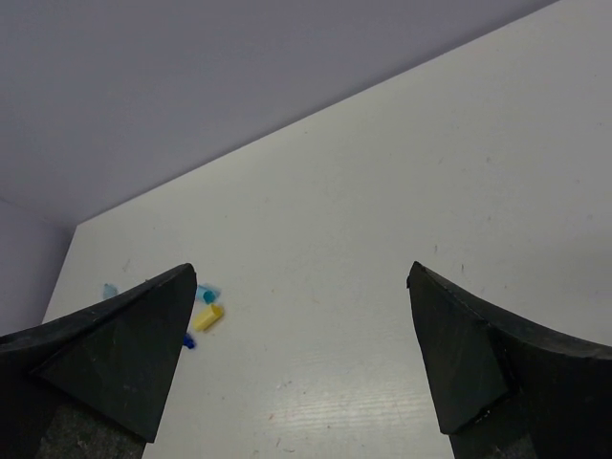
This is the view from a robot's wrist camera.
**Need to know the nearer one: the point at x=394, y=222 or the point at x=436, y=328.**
the point at x=436, y=328

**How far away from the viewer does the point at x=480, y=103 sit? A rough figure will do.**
46 cm

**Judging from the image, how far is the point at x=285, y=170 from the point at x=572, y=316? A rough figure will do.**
42 cm

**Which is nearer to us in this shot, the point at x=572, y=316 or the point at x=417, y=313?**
the point at x=417, y=313

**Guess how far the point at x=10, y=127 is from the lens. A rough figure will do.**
65 cm

